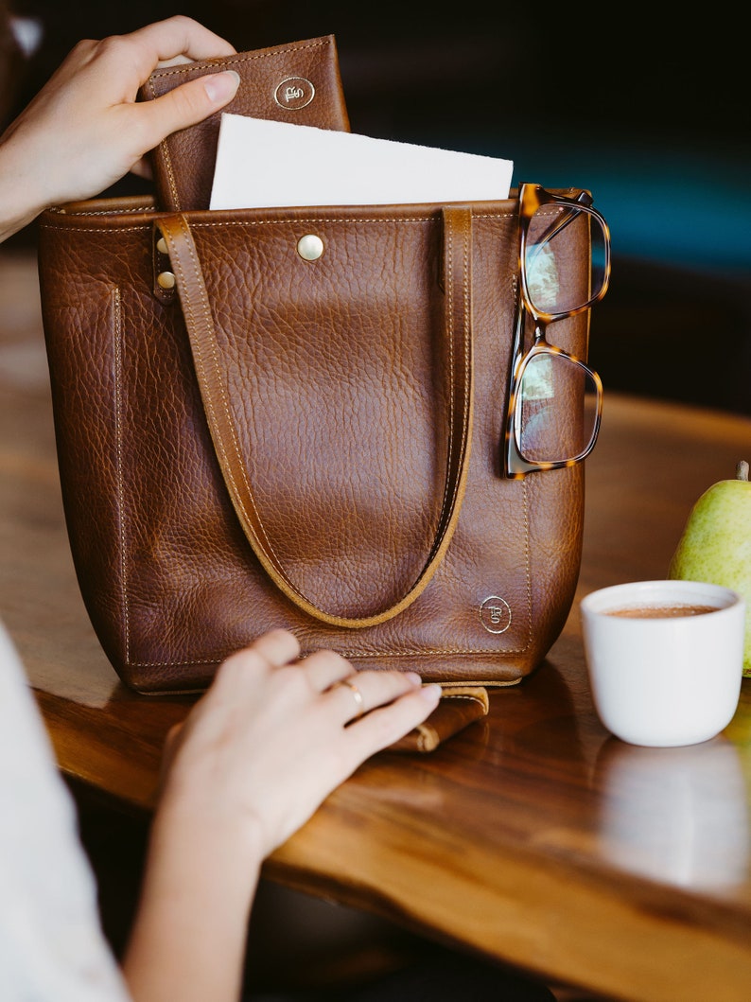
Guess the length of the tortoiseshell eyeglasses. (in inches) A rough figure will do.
Roughly 5 inches.
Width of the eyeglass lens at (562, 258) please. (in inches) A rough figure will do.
Roughly 2 inches.
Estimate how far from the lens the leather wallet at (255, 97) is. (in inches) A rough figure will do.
Roughly 34 inches.
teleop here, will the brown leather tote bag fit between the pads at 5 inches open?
No.
